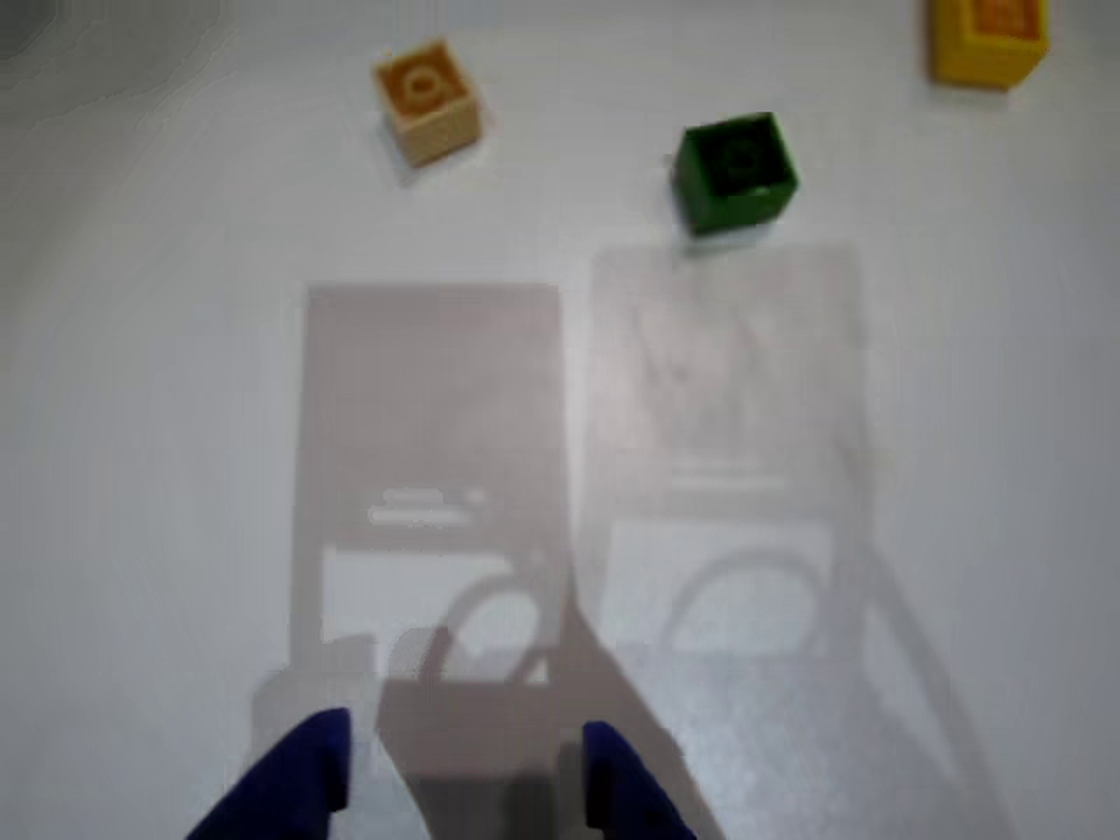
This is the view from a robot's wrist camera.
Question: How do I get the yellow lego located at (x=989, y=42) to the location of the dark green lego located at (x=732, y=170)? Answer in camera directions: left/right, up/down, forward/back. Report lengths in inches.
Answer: left by 2.0, down by 1.0, forward by 0.1

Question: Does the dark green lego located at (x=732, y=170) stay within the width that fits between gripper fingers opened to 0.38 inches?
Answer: no

